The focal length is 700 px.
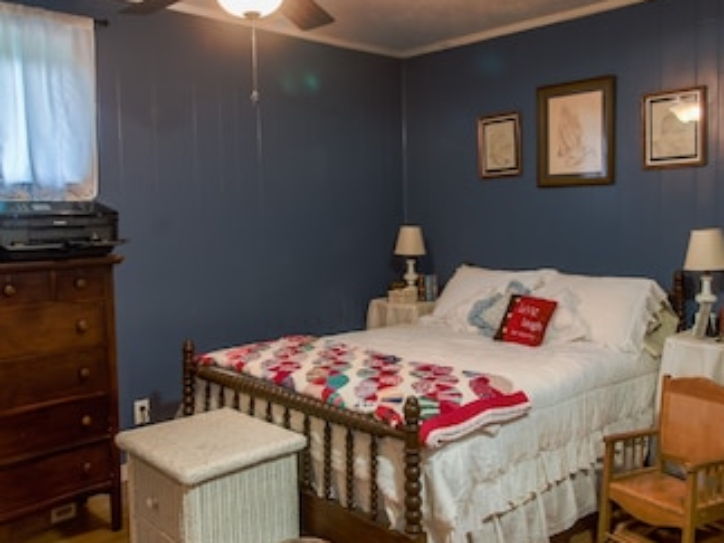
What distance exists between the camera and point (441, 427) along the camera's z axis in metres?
2.16

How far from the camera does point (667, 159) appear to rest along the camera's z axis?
11.5ft

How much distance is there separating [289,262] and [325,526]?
207cm

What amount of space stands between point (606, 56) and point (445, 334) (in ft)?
5.72

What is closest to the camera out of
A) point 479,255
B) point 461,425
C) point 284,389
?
point 461,425

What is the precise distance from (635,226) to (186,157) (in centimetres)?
244

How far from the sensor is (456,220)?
180 inches

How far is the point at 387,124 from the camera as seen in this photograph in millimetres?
4747

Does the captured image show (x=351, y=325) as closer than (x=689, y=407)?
No

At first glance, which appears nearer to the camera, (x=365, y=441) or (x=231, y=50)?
(x=365, y=441)

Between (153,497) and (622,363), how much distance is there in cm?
198

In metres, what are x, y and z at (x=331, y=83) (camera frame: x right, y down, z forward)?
(-0.18, -1.19, 4.39)

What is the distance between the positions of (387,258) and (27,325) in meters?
2.50

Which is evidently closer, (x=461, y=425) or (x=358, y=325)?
(x=461, y=425)

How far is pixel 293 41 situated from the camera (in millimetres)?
4176

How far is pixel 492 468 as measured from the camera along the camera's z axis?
2.35m

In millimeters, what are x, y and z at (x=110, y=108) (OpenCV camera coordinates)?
(-1239, -810, 3495)

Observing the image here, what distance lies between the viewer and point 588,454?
2.78 metres

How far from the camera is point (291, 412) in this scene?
2.61 m

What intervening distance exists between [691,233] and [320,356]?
181cm

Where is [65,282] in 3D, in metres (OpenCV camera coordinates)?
(-1.21, 0.04, 2.91)

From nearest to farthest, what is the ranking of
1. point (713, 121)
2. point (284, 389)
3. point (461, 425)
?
1. point (461, 425)
2. point (284, 389)
3. point (713, 121)

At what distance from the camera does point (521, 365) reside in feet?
9.36
